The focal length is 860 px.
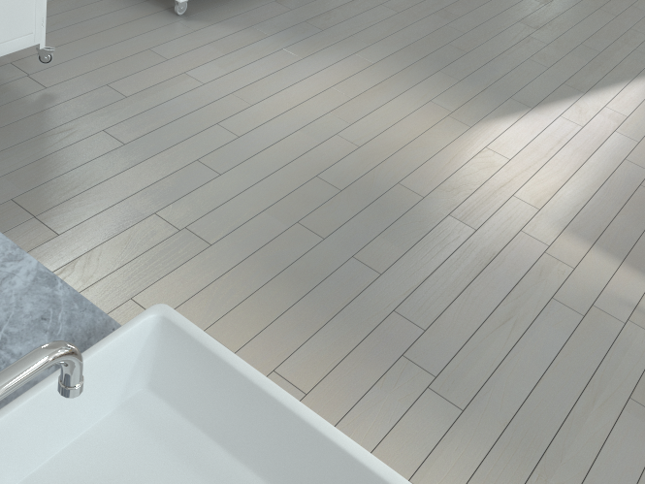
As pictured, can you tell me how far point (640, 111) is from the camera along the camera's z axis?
189 inches

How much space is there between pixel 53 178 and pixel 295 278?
101 cm

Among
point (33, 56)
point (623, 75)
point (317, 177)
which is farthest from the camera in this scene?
point (623, 75)

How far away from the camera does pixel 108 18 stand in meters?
4.32

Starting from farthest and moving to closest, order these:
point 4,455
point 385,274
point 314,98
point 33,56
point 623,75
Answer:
point 623,75 → point 314,98 → point 33,56 → point 385,274 → point 4,455

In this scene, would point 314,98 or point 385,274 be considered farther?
point 314,98

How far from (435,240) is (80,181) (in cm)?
142

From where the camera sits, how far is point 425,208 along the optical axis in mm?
3630

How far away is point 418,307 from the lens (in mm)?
3139

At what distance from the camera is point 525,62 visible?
4.98 m

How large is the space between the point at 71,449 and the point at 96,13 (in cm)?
344

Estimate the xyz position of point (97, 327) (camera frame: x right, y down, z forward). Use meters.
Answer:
(-0.38, 0.14, 1.43)

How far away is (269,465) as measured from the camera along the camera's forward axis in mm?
1377

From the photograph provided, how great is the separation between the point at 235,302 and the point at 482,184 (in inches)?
57.0

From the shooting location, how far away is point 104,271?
2.91 meters

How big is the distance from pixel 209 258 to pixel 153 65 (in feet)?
4.56

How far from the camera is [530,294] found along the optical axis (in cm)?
334

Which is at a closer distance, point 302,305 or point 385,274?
point 302,305

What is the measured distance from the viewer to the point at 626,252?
12.2 ft

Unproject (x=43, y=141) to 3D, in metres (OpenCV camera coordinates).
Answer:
(-1.13, -0.41, 3.39)

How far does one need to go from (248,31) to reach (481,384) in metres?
2.45

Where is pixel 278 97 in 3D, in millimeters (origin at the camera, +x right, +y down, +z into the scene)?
(-208, -690, 4070)
